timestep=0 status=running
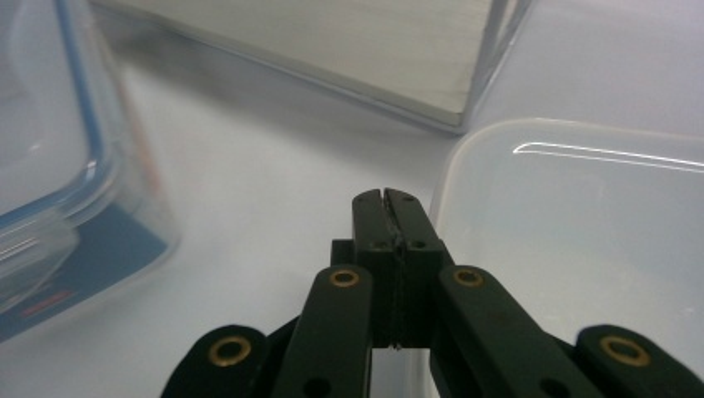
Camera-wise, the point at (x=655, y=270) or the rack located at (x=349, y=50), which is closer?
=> the point at (x=655, y=270)
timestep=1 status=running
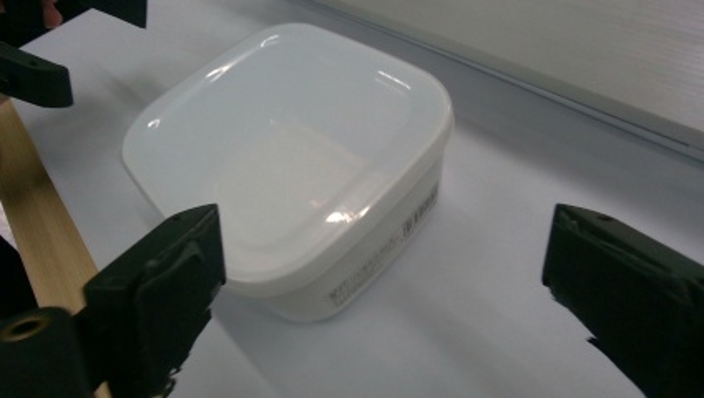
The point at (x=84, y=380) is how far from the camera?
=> 5.5 centimetres
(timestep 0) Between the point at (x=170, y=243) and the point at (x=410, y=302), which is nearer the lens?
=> the point at (x=410, y=302)
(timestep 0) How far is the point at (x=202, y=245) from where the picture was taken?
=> 18.0 centimetres
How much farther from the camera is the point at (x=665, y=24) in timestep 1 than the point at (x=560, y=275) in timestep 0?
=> 4.6 centimetres
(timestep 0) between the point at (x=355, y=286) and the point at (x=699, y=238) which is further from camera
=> the point at (x=699, y=238)
